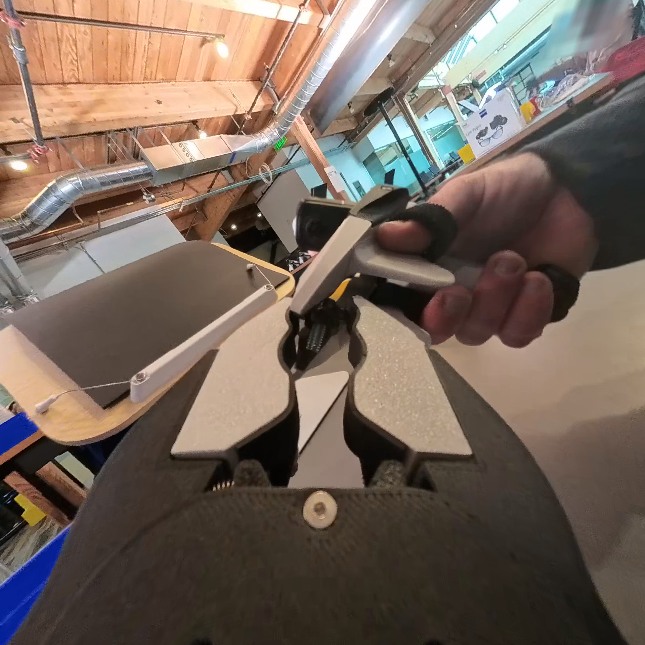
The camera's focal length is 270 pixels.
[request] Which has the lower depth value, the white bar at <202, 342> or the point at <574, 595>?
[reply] The point at <574, 595>, it seems.
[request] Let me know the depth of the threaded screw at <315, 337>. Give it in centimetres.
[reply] About 11.7 centimetres.
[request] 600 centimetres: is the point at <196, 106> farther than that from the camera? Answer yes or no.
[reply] No.
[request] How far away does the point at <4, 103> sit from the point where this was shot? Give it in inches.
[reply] I'd estimate 86.9 inches.
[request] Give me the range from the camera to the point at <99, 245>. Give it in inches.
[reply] Approximately 156.1 inches.
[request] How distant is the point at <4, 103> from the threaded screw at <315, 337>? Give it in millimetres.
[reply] Around 3783 millimetres.
